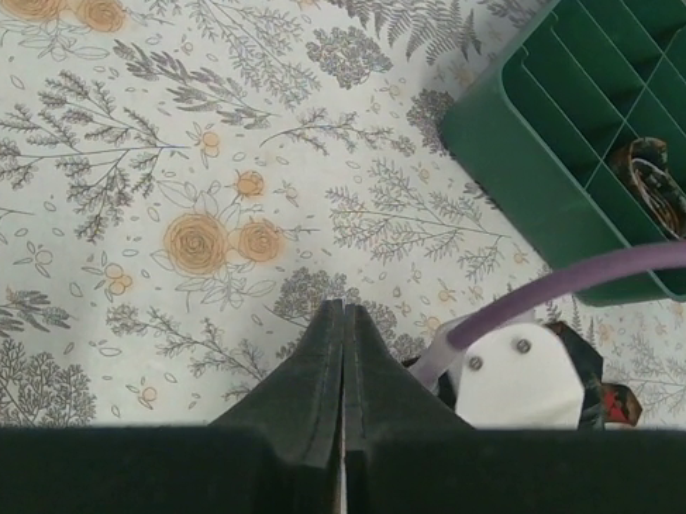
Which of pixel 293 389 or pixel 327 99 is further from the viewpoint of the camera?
pixel 327 99

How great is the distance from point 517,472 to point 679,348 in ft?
2.048

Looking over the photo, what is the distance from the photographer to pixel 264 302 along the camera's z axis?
384 mm

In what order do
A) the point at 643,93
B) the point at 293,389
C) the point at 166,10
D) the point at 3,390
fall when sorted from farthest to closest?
the point at 643,93
the point at 166,10
the point at 3,390
the point at 293,389

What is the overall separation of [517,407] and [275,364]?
187 millimetres

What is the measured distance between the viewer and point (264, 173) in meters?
0.406

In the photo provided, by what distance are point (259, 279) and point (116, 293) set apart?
8.7 centimetres

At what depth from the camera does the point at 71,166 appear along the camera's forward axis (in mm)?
349

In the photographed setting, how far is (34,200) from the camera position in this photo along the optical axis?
336 mm

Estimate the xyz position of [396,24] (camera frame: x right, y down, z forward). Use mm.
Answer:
(45, -194, 499)

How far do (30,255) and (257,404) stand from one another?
11.34 inches

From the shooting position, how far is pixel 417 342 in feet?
1.413

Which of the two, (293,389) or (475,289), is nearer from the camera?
(293,389)

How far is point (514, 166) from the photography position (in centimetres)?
45.1

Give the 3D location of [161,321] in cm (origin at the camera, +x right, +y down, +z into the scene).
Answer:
(-10.4, 3.7, 35.2)

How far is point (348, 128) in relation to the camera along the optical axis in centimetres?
44.9

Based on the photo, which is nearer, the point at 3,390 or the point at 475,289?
the point at 3,390

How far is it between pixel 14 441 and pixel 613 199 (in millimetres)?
502

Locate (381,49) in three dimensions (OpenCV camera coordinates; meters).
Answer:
(0.031, -0.168, 0.485)

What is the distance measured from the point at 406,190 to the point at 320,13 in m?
0.154

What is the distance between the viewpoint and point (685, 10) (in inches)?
22.48

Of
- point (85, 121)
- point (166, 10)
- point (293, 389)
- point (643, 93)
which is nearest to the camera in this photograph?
point (293, 389)

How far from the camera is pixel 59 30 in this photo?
14.37 inches
